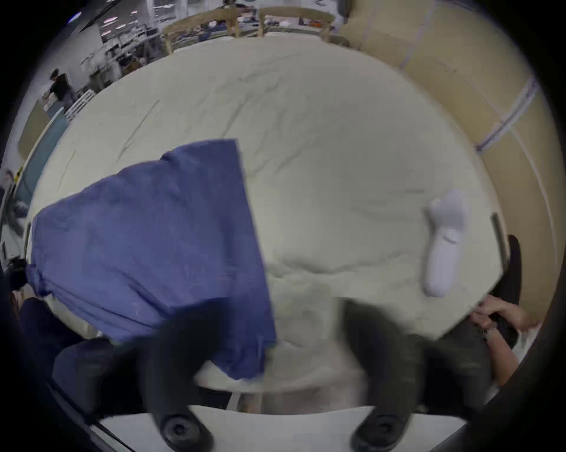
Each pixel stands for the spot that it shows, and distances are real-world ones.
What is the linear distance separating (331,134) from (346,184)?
0.081 meters

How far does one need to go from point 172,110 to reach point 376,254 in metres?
0.373

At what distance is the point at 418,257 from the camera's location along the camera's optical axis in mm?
153

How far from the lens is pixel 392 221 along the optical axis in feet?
0.537

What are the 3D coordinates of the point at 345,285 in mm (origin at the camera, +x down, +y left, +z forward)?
(55, -59, 145)

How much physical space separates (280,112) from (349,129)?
0.103 metres

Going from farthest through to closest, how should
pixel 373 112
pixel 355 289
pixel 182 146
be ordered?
pixel 373 112
pixel 182 146
pixel 355 289

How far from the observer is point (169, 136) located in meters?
0.185

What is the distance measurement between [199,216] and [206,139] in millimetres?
106

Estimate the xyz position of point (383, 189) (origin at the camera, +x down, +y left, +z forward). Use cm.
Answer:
(-4.5, -12.1, 17.6)

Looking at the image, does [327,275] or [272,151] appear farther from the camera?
[272,151]

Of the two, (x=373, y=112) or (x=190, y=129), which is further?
(x=373, y=112)

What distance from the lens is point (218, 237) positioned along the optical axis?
0.151m

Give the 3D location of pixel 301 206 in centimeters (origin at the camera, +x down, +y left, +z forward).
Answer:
(-1.9, -1.8, 16.0)

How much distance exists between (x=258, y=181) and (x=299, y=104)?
16.2 centimetres

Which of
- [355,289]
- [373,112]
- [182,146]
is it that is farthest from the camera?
[373,112]

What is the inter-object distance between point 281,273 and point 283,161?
0.117 meters

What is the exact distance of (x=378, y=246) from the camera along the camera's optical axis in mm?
153

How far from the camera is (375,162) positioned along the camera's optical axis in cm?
18.9

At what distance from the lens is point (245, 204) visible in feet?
0.538

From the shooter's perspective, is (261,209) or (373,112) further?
(373,112)

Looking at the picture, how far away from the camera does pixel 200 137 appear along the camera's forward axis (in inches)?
7.21

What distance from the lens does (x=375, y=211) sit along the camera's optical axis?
165mm
